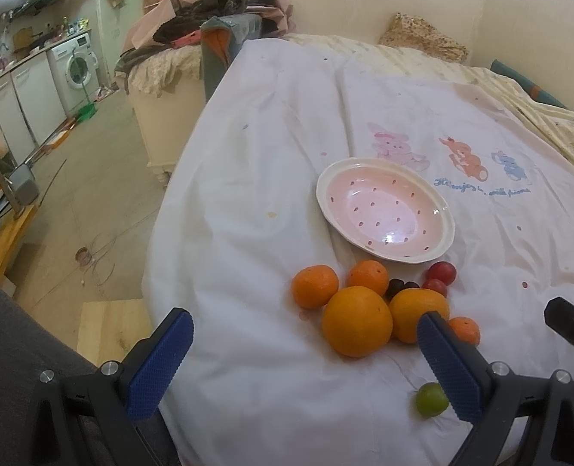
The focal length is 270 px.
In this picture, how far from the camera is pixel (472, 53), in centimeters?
Roughly 124.9 centimeters.
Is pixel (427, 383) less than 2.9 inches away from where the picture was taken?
No.
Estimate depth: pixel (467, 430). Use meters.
Maybe 0.149 meters.
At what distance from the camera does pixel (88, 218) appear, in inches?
About 38.6 inches.
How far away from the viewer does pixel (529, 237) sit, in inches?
I'd say 12.4 inches.
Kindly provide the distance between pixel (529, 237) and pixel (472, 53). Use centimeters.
It comes to 187.5 centimeters.
